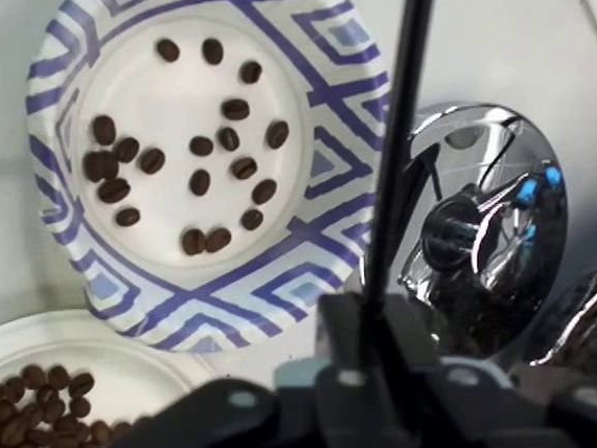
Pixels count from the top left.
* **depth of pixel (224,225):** 32 cm
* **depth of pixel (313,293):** 30 cm
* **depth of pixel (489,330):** 39 cm
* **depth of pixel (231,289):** 31 cm
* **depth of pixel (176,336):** 28 cm
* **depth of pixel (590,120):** 42 cm
